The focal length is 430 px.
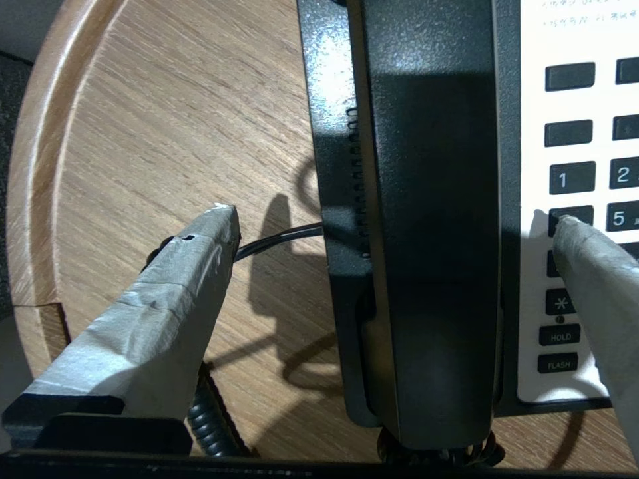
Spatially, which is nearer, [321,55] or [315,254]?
[321,55]

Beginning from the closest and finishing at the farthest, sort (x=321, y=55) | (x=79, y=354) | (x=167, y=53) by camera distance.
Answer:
(x=79, y=354) → (x=321, y=55) → (x=167, y=53)

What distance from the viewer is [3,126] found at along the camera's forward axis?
466 mm

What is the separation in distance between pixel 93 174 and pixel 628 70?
217 millimetres

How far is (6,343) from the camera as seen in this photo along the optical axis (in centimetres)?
43.8

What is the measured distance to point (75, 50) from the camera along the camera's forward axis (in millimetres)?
196

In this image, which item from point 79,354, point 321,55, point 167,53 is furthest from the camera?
point 167,53

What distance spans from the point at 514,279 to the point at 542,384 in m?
0.047

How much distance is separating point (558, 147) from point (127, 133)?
18.0cm

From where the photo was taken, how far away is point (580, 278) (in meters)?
0.114

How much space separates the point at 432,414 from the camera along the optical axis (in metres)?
0.132

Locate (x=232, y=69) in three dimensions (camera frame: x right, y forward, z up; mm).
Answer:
(-38, 196, 75)

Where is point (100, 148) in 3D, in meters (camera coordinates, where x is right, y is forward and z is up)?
(-0.099, 0.206, 0.042)

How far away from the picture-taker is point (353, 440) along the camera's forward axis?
0.224 m

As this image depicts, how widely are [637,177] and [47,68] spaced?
0.237 meters

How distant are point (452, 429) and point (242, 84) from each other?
16.3 cm

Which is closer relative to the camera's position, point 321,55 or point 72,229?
point 321,55

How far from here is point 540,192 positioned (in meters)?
0.141

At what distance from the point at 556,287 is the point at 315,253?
0.103m

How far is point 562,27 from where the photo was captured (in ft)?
0.419

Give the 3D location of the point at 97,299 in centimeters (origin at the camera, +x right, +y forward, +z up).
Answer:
(-10.5, 21.5, -2.9)

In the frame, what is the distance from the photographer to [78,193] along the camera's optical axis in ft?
0.689

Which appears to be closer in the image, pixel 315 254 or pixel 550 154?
pixel 550 154
